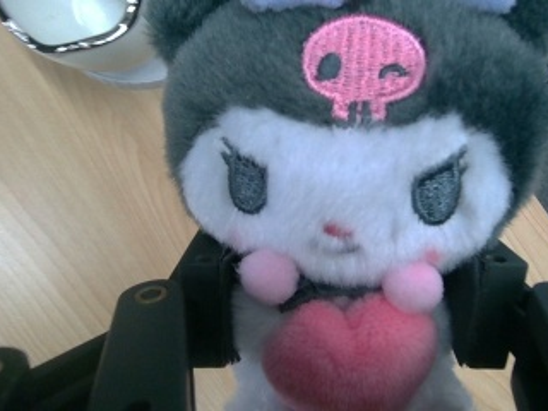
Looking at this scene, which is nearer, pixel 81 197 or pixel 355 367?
pixel 355 367

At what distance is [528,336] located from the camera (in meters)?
0.066

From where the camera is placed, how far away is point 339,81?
0.060 m

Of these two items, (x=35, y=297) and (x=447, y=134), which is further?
(x=35, y=297)

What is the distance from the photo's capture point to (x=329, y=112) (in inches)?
2.41

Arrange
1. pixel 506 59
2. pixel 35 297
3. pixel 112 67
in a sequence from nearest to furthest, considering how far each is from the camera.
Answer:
pixel 506 59 < pixel 112 67 < pixel 35 297

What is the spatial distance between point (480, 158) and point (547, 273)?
36.3 centimetres

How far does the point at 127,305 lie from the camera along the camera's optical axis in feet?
0.224

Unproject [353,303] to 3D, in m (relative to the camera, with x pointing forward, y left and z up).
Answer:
(0.073, -0.016, -0.020)

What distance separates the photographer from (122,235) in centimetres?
32.3

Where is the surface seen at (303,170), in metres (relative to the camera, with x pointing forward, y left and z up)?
(0.064, -0.005, 0.006)

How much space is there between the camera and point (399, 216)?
0.065 meters

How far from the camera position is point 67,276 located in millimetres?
322

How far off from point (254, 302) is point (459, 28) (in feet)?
0.204

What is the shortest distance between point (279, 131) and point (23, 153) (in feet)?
1.096

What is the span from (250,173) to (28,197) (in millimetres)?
323

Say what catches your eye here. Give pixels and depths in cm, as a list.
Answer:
- plush toy (341, 197): 6.5 cm

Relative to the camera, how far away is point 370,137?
6.2 cm
